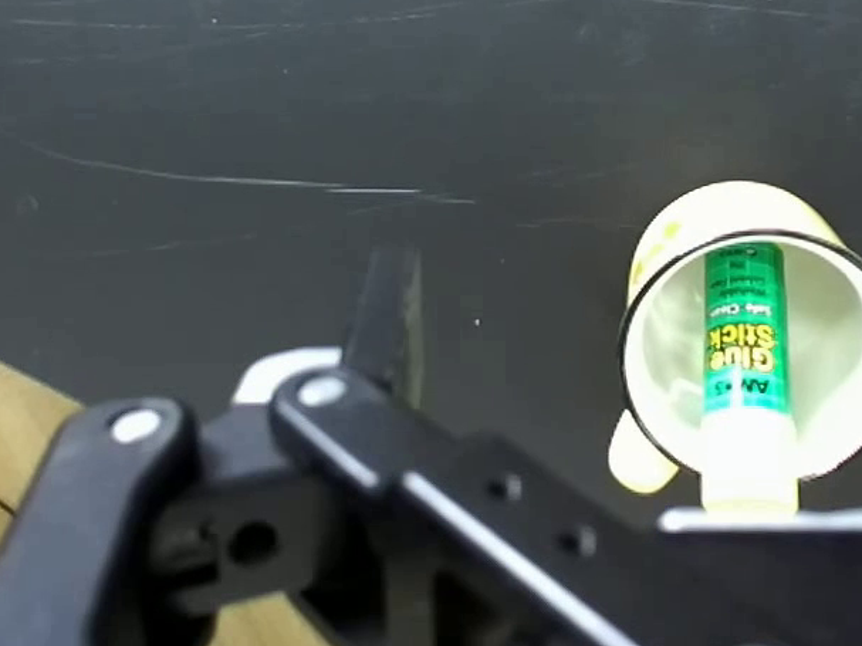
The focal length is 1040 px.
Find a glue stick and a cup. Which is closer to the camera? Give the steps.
Glue stick: at (749, 428), depth ≈ 34.3 cm
Cup: at (842, 352), depth ≈ 38.7 cm
Depths: 34.3 < 38.7
Answer: glue stick
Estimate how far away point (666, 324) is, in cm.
40.4
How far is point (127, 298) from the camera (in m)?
0.47
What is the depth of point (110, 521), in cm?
9.3
